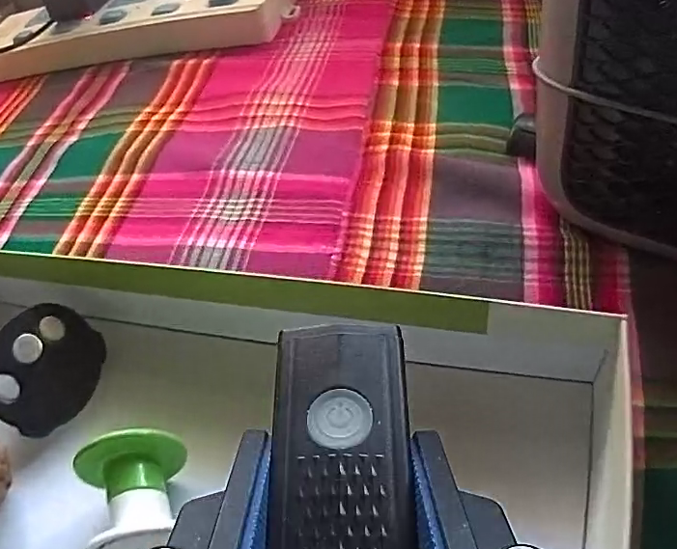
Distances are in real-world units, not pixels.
The straight-line distance between the spot at (68, 544) and the spot at (575, 299) is 7.2 inches.
The 3D distance between the spot at (81, 182) and the spot at (246, 99) comes to 3.7 inches.
From where the picture was taken, the spot at (81, 182) is about 10.7 inches away.
Between the spot at (388, 347) and the spot at (575, 299), the more distant from the lens is the spot at (575, 299).
The spot at (521, 150) is at a depth of 9.5 inches.
Measured from the camera, the farther of the spot at (68, 544) and the spot at (246, 99) is the spot at (246, 99).
Looking through the camera, the spot at (577, 129) is about 6.8 inches away.
Measured point to point, the spot at (388, 347) and the spot at (521, 150) are 6.0 inches apart.
